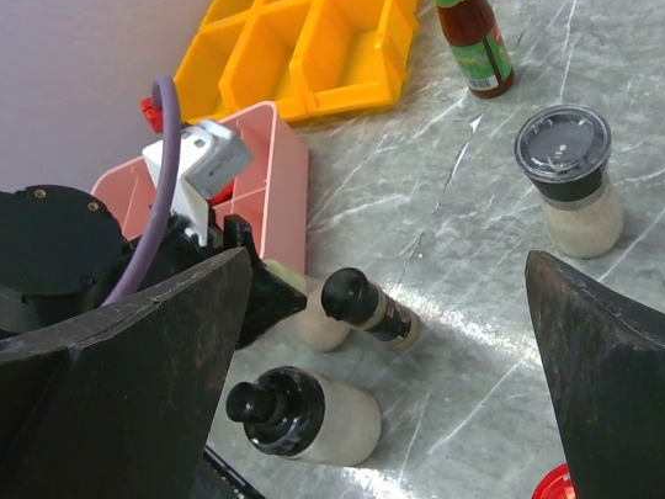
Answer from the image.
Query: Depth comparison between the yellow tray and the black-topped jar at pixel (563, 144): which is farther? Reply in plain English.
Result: The yellow tray is further away.
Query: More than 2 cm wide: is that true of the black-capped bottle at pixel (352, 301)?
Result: yep
